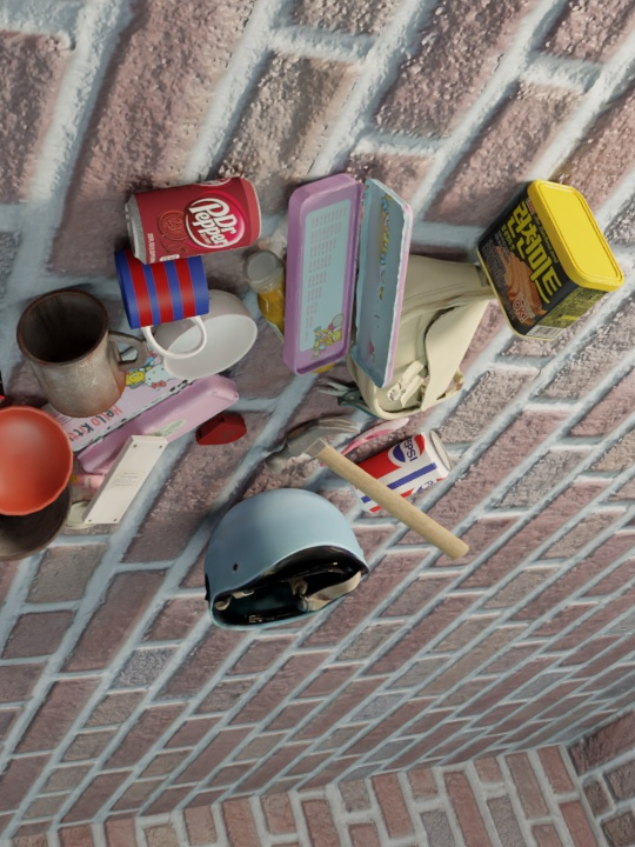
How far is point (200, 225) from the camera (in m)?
0.936
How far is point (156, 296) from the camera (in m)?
0.989
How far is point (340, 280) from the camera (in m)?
1.000
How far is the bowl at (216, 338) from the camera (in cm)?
111.1
